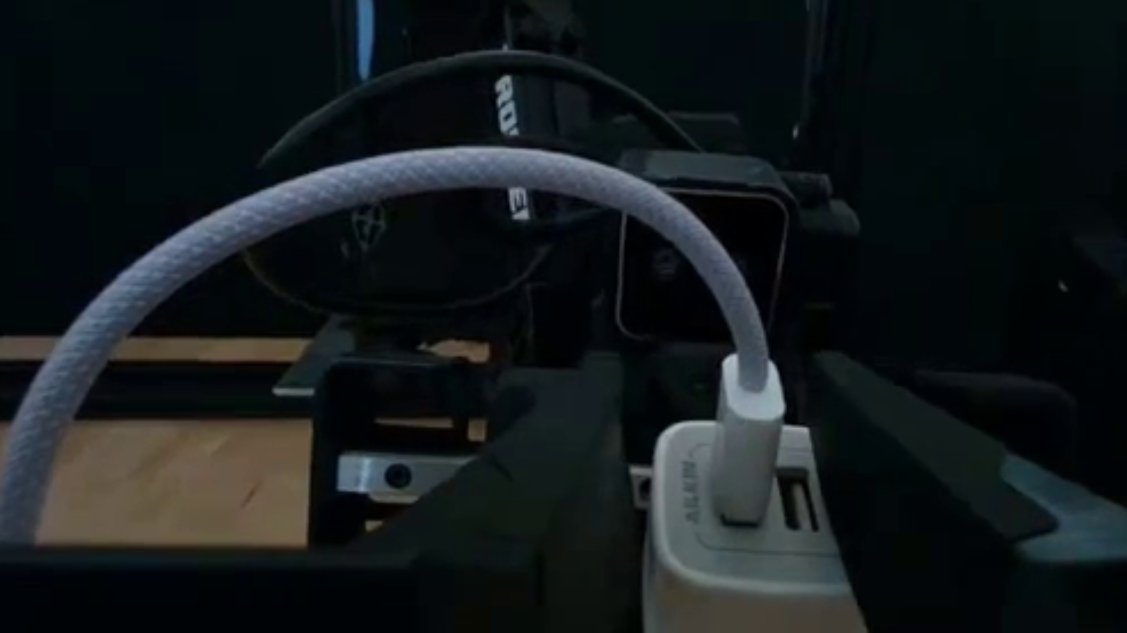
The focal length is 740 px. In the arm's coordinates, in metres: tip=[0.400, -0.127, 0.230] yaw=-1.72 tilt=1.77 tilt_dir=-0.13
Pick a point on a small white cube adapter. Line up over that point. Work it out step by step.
Small white cube adapter: pixel (746, 590)
Spot straight below the gripper: (703, 459)
Error right in the picture: about 0.005 m
Error up in the picture: about -0.020 m
Picture right, in the arm's axes = (cos(yaw), sin(yaw)) = (cos(-1.72), sin(-1.72)) = (-0.149, -0.989)
Picture up, in the arm's axes = (-sin(yaw), cos(yaw)) = (0.989, -0.149)
Move = error right * picture right + error up * picture up = 0.005 * (-0.149, -0.989) + (-0.020) * (0.989, -0.149) = (-0.021, -0.002) m
Goal = tip + move = (0.400, -0.127) + (-0.021, -0.002) = (0.379, -0.129) m
Length of the move = sqrt((-0.021)^2 + (-0.002)^2) = 0.021 m
Lined up already (within 0.02 m)? 0.021 >= 0.02, so no
